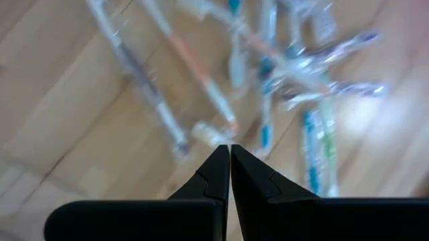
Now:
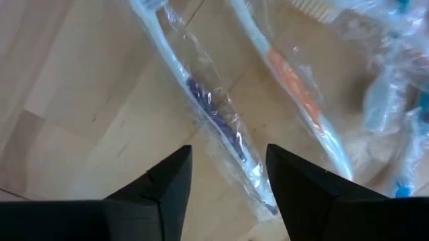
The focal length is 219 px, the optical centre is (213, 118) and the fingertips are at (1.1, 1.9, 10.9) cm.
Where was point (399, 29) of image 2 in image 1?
[234, 27]
